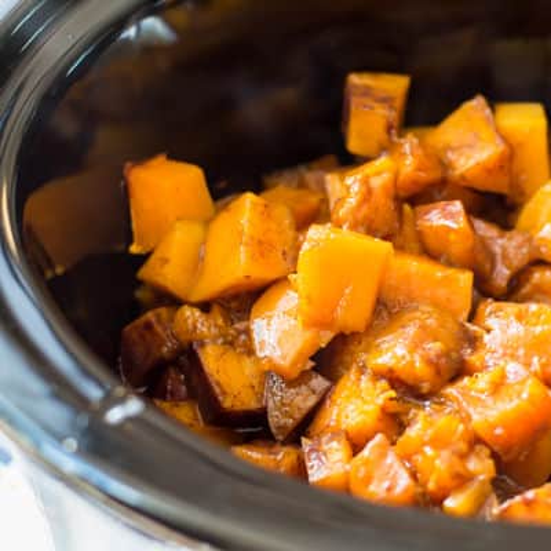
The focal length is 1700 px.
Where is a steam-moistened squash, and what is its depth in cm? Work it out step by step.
Location: (245, 248)
Edges: (194, 300), (285, 207)
Size in pixels = sqrt((285 - 194)**2 + (300 - 207)**2) = 130 px
Physical size ~ 3.7 cm
Depth = focal length * physical size / size in pixels = 1700 * 3.7 / 130 = 48.4 cm
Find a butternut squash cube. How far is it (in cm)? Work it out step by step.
Location: (339, 278)
Edges: (329, 329), (349, 232)
Size in pixels = sqrt((349 - 329)**2 + (329 - 232)**2) = 99 px
Physical size ~ 2.7 cm
Depth = focal length * physical size / size in pixels = 1700 * 2.7 / 99 = 46.4 cm
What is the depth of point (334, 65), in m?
0.54
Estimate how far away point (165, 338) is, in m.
0.48
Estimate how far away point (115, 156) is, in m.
0.49
